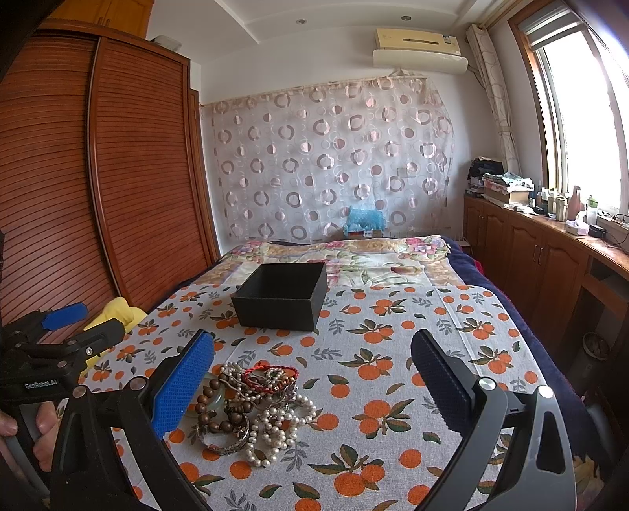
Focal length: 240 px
The depth of the point at (412, 206) is 201 cm.
From where the picture was taken, the point at (514, 278) is about 120 cm away.
From where the picture was taken, the point at (269, 398) is about 23 cm away.
The depth at the point at (197, 233) is 134 cm.
From the point at (269, 398) to the point at (412, 206) it is 211 cm.
The camera sees the point at (328, 411) at a depth of 22 cm.
From the viewpoint of this photo, the point at (340, 421) is 21 cm away.
